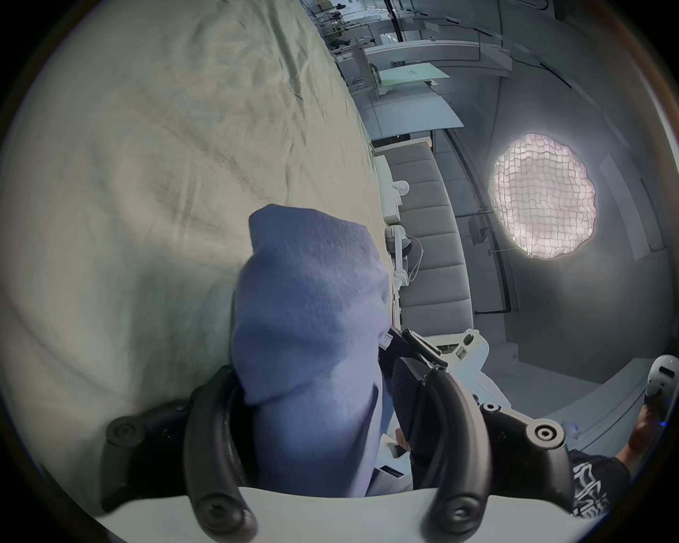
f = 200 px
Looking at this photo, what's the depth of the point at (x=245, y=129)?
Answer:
roughly 9.8 centimeters
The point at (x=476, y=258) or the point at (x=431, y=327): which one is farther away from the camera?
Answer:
the point at (x=476, y=258)
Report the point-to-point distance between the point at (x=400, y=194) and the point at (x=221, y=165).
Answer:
roughly 87.6 centimeters
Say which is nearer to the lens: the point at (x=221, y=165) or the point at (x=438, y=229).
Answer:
the point at (x=221, y=165)
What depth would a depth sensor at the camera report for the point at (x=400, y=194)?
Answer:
roughly 83.7 centimeters
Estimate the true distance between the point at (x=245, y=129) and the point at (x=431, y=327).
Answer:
roughly 93.0 centimeters
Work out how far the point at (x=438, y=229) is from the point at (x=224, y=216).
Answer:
roughly 99.4 centimeters
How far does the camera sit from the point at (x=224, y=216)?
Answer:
roughly 8.6 centimeters
